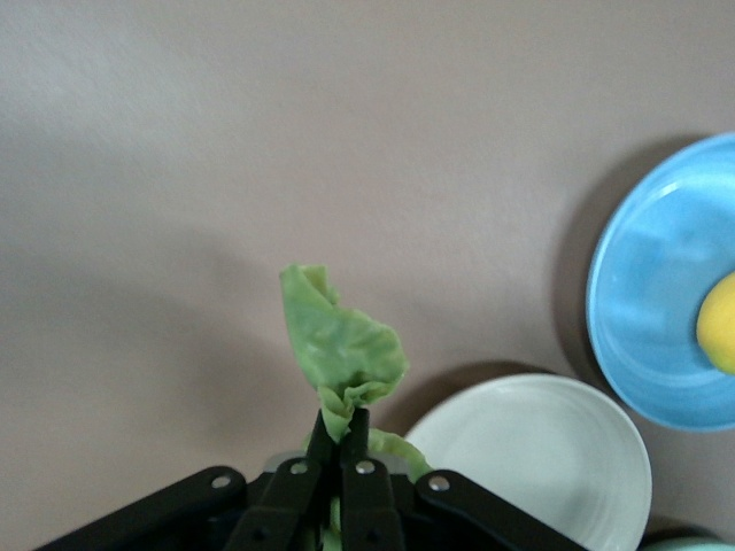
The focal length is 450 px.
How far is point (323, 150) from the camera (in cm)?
26.1
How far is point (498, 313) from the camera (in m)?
0.294
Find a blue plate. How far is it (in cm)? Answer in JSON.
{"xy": [655, 311], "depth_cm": 30.3}
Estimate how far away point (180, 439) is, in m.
0.280
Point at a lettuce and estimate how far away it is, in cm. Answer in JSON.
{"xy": [342, 351], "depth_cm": 14.8}
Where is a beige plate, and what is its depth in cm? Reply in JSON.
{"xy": [540, 458], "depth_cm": 31.1}
